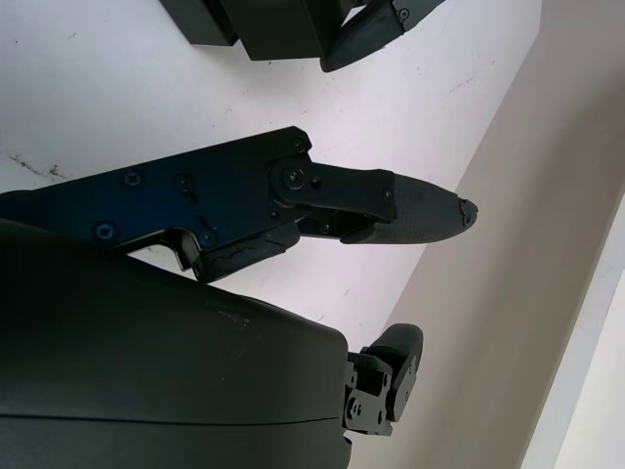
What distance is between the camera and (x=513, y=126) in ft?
3.011

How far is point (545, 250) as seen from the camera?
89.0 cm

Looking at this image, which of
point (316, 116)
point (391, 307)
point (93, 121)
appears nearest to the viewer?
point (93, 121)

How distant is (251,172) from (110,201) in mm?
29

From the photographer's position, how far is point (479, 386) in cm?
82.9

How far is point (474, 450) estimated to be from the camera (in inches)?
30.94

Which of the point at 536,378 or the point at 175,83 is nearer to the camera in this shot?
the point at 175,83

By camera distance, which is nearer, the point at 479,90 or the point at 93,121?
the point at 93,121

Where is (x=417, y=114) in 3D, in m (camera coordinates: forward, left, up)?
(0.478, -0.121, 0.151)

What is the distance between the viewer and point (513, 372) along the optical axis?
81.2cm

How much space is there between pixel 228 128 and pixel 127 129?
0.227 feet

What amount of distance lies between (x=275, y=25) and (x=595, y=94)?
109.3 centimetres

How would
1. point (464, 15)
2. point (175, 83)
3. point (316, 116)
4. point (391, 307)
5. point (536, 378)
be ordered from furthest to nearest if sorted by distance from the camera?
point (536, 378) > point (391, 307) > point (464, 15) > point (316, 116) > point (175, 83)

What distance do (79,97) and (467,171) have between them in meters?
0.719

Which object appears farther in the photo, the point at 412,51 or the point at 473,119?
the point at 473,119

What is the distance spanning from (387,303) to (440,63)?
0.350 metres

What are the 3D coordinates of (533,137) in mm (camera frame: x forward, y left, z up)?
(961, -538, 247)

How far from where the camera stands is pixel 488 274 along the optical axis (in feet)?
2.983

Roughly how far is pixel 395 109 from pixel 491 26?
0.935 feet

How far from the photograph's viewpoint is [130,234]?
0.071m

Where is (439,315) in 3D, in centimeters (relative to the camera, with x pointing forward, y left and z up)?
(85.3, -26.5, -17.7)

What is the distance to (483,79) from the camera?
0.625 metres

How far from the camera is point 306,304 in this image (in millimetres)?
418
